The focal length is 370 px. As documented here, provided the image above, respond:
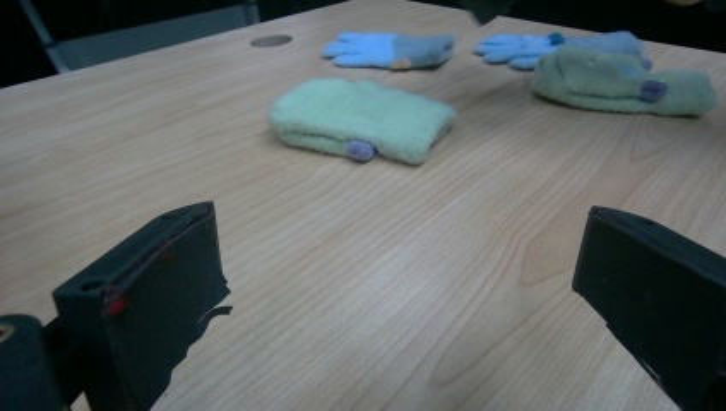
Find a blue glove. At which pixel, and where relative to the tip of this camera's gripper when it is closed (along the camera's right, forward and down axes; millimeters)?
(389,48), offset (16, 248, -161)

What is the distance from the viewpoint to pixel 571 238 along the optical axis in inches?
6.79

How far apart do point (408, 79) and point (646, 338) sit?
29.3 cm

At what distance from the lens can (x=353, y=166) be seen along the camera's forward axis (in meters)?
0.226

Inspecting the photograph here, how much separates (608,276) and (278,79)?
12.79 inches

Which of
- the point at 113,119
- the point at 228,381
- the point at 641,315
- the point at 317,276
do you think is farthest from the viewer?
the point at 113,119

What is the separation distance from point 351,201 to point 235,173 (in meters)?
0.078

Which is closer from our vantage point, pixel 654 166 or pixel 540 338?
pixel 540 338

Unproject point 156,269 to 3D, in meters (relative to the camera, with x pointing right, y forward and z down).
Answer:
(-0.037, 0.066, 0.011)

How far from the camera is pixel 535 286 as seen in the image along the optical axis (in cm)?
15.3

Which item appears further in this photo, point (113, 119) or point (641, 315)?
point (113, 119)

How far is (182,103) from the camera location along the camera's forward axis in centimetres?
31.5

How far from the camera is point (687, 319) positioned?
6.4 cm

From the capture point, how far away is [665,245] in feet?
0.226

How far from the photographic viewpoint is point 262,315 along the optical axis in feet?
0.485

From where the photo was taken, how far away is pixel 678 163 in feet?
0.702

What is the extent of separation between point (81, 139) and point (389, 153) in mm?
230

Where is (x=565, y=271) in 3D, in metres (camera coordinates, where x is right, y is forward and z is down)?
(0.087, 0.158, 0.028)
